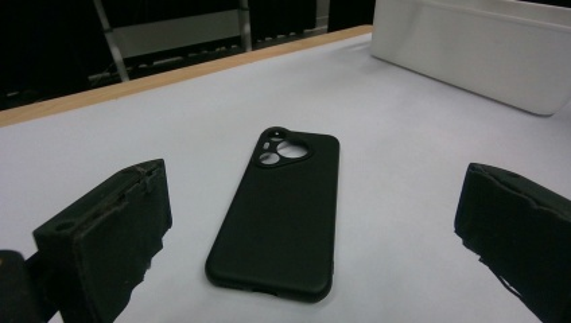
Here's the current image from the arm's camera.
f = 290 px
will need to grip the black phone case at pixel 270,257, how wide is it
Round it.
approx. 3 inches
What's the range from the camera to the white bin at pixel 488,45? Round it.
approx. 13 inches
